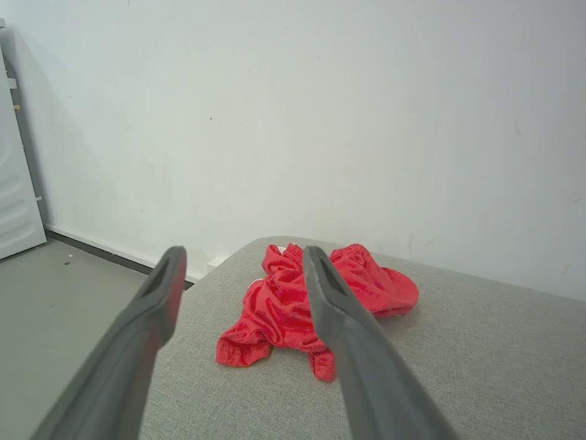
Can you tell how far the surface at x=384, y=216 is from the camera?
26.8 inches.
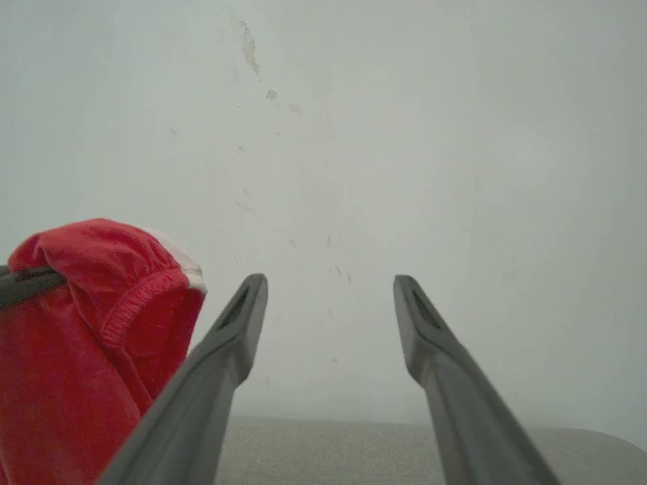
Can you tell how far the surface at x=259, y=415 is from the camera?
24.5 inches.
